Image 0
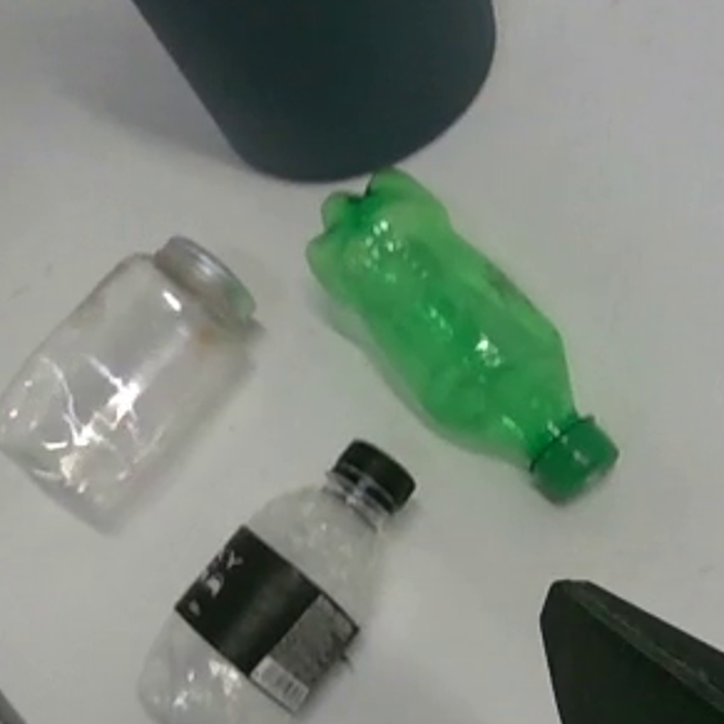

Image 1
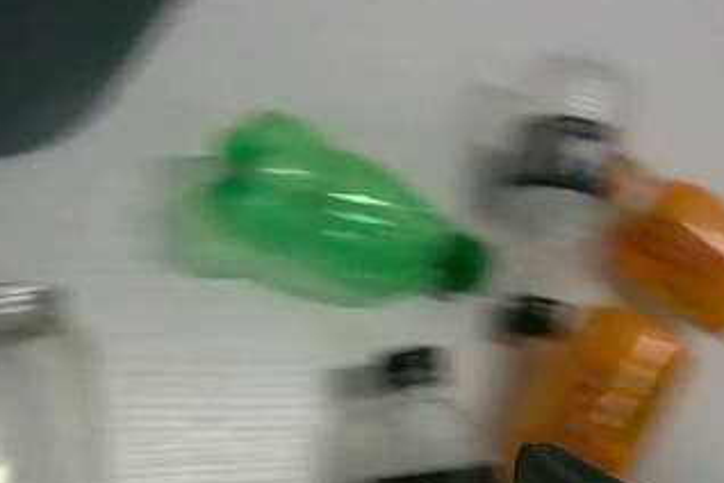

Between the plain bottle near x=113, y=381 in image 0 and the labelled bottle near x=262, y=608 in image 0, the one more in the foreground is the labelled bottle.
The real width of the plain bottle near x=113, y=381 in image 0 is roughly eight centimetres.
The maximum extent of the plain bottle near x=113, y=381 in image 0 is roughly fourteen centimetres.
